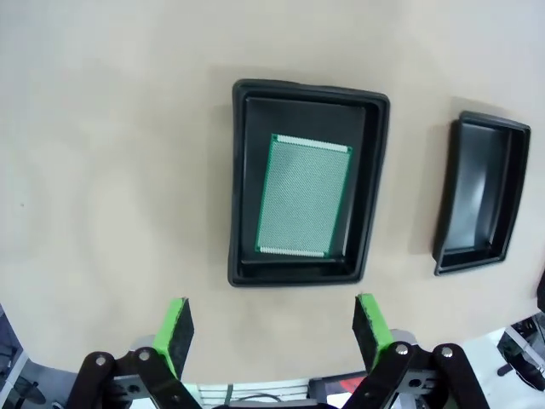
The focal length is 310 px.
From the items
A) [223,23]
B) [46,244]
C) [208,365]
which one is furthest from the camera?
[208,365]

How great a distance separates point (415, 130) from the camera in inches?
11.53

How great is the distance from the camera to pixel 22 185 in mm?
257

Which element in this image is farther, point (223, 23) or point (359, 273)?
point (359, 273)

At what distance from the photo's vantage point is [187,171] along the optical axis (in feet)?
0.918

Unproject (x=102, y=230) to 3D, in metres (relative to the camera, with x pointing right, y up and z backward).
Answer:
(-0.180, -0.024, -0.288)

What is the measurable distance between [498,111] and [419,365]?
1.163 ft

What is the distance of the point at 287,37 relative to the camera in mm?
249

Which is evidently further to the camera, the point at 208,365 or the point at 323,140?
the point at 208,365

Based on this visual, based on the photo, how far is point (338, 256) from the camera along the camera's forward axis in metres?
0.328

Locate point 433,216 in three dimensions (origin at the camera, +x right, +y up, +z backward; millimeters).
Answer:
(191, -10, -331)

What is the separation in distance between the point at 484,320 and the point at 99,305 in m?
0.595

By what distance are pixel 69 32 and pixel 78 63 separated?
0.037m

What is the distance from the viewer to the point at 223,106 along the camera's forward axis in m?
0.264

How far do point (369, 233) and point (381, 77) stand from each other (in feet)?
0.513

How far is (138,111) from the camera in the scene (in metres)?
0.254

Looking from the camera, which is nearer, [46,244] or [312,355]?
[46,244]

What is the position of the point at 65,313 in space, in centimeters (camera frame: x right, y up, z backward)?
(-27.1, -13.7, -31.8)

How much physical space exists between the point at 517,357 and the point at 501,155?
2.467 m

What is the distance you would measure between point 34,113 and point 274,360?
41.4cm

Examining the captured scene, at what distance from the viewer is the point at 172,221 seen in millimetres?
295

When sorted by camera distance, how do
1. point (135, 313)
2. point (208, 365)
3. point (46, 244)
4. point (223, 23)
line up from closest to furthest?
point (223, 23) < point (46, 244) < point (135, 313) < point (208, 365)

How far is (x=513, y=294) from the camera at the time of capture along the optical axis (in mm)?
414
